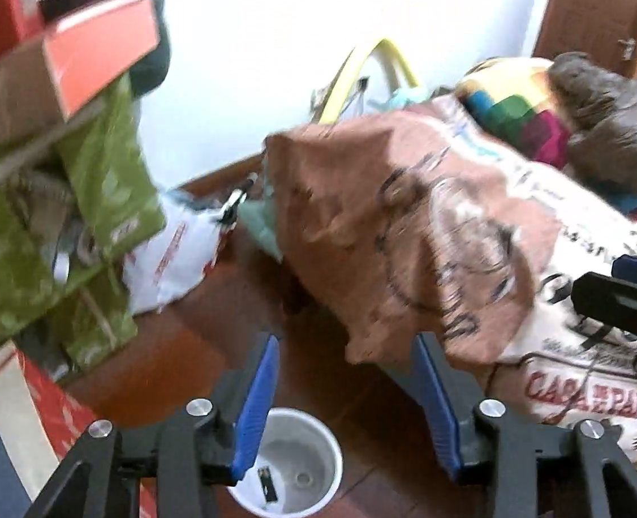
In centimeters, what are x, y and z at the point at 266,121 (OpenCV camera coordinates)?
(-19.3, -49.0, 117.0)

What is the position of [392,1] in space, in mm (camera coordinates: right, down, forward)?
(284, -1072, 1137)

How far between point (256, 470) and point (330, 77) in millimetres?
1299

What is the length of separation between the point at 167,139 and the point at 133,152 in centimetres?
55.5

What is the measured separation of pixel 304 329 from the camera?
0.848 m

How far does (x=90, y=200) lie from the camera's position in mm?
438

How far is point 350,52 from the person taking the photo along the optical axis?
1.200 meters

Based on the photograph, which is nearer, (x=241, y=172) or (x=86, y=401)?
(x=86, y=401)

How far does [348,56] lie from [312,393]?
1.186 meters

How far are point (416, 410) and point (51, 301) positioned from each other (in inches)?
30.29

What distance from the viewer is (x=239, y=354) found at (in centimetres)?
78.9

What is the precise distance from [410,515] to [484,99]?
1001mm

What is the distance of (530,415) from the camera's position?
13.35 inches

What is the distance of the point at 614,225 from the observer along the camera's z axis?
451mm

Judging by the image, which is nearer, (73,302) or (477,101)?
(73,302)

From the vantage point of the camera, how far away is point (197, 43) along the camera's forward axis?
2.661 ft

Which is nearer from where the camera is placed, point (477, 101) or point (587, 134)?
point (587, 134)

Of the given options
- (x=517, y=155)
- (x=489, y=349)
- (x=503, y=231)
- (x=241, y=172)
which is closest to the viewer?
(x=489, y=349)

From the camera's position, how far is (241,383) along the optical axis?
0.305ft

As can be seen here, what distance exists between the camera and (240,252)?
1010 millimetres

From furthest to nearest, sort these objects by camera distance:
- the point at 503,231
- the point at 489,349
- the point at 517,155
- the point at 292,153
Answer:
the point at 517,155, the point at 292,153, the point at 503,231, the point at 489,349

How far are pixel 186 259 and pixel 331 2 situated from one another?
98.5 centimetres

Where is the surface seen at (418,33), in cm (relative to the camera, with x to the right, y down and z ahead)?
(45.8, -107.9, 135.5)
